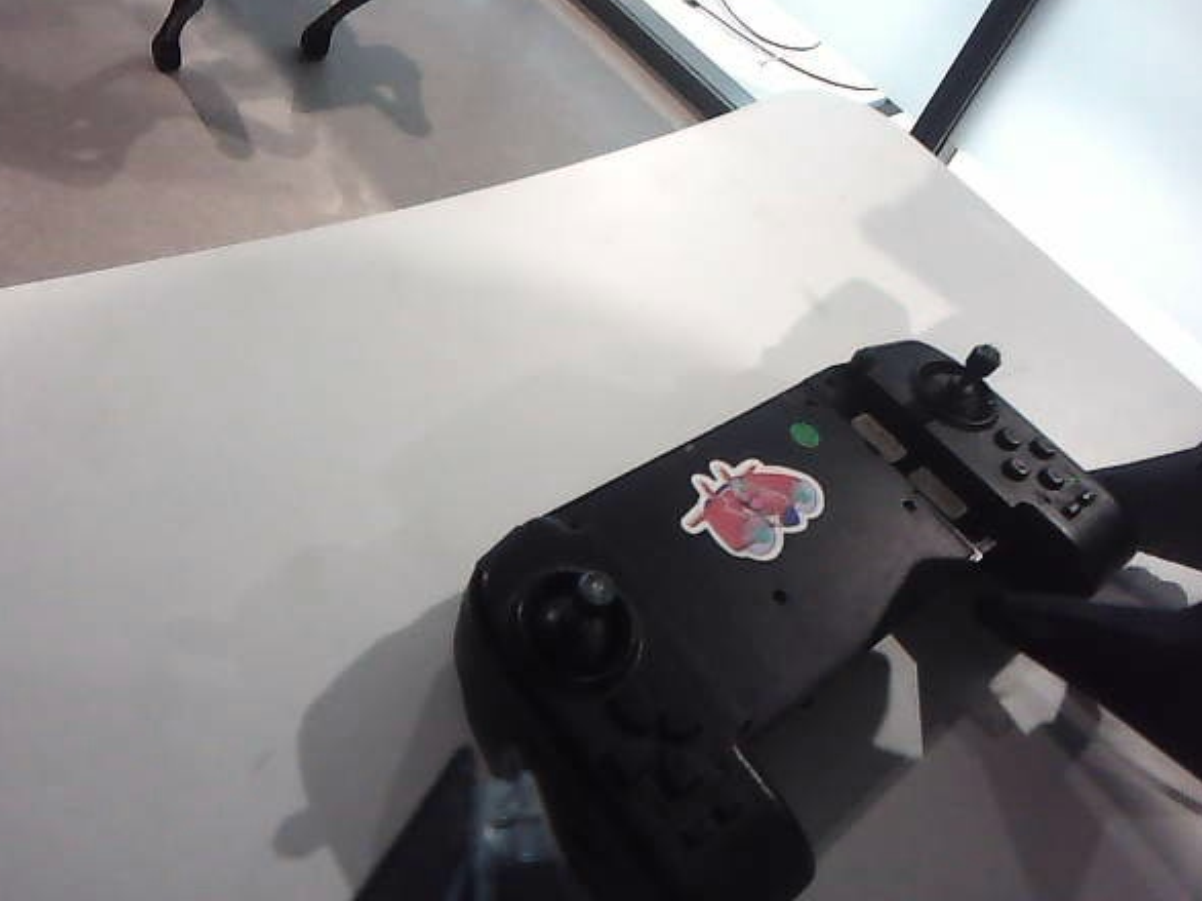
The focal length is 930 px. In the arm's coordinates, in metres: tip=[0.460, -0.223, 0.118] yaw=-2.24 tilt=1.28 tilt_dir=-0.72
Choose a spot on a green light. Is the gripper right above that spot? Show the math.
Green light: at (805, 434)
Going straight down, the gripper lands: below the image
Error right in the image ≈ 0.115 m
Error up in the image ≈ 0.184 m
Image right, in the arm's axes = (cos(yaw), sin(yaw)) = (cos(-2.24), sin(-2.24)) = (-0.620, -0.784)
Image up, in the arm's axes = (-sin(yaw), cos(yaw)) = (0.784, -0.620)
Move = error right * image right + error up * image up = 0.115 * (-0.620, -0.784) + 0.184 * (0.784, -0.620) = (0.073, -0.204) m
New position = tip + move = (0.460, -0.223) + (0.073, -0.204) = (0.533, -0.427) m
Length of the move = sqrt(0.073^2 + (-0.204)^2) = 0.217 m
Lined up (within 0.02 m)? 0.217 >= 0.02, so no
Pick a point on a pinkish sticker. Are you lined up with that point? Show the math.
Pinkish sticker: at (749, 505)
Going straight down, the gripper lands: below the image
Error right in the image ≈ 0.090 m
Error up in the image ≈ 0.149 m
Image right, in the arm's axes = (cos(yaw), sin(yaw)) = (cos(-2.24), sin(-2.24)) = (-0.620, -0.784)
Image up, in the arm's axes = (-sin(yaw), cos(yaw)) = (0.784, -0.620)
Move = error right * image right + error up * image up = 0.090 * (-0.620, -0.784) + 0.149 * (0.784, -0.620) = (0.061, -0.163) m
New position = tip + move = (0.460, -0.223) + (0.061, -0.163) = (0.521, -0.386) m
Length of the move = sqrt(0.061^2 + (-0.163)^2) = 0.174 m
Lined up (within 0.02 m)? 0.174 >= 0.02, so no
